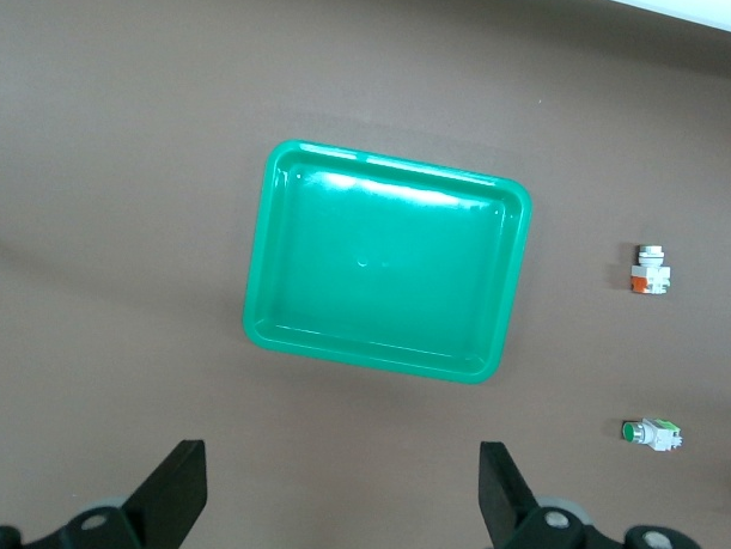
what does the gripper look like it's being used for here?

probably putting small parts into a tray

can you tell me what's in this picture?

a shiny green tray sits on a brownish-grey surface with two small, mostly white plastic pieces to its right and two black gripper fingers at the bottom edge.

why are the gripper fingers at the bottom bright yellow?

they aren't yellow, the gripper fingers are black.

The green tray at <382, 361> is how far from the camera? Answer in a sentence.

The green tray at <382, 361> has a depth from the camera of 59.3 centimetres.

